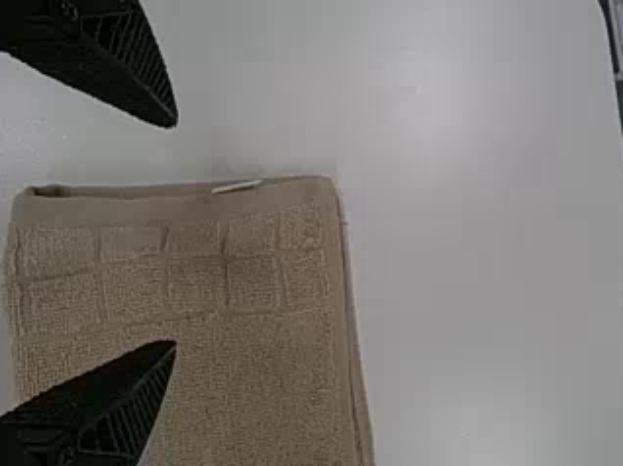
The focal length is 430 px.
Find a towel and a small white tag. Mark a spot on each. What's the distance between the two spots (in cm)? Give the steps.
Towel: at (192, 267), depth ≈ 22.8 cm
Small white tag: at (245, 185), depth ≈ 24.0 cm
Gap in the image plane ≈ 5.2 cm
Depth gap = 24.0 − 22.8 = 1.2 cm
Straight-line distance = √(gap in the image plane² + depth gap²) = √(5.2² + 1.2²) = 5.3 cm
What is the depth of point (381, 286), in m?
0.269
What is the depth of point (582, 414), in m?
0.323
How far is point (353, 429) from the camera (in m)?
0.254
